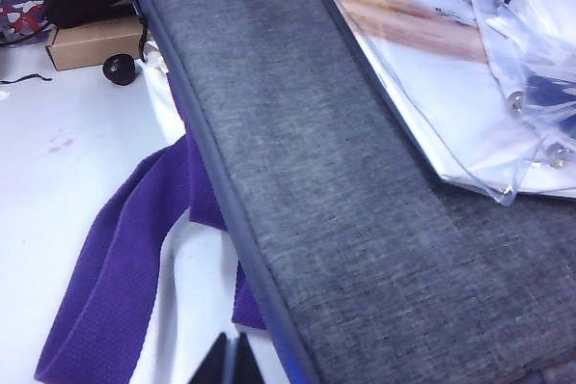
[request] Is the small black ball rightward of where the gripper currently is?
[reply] No.
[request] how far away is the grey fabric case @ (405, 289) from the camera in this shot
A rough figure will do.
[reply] Relative to the camera, the grey fabric case sits at a depth of 14 centimetres.
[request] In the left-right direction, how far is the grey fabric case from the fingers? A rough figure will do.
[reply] Lining my fingers up with the grey fabric case takes a sideways move of 5 centimetres to the right.
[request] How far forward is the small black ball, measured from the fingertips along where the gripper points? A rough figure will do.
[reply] Measured along the approach axis, the fingertips are short of the small black ball by 34 centimetres.
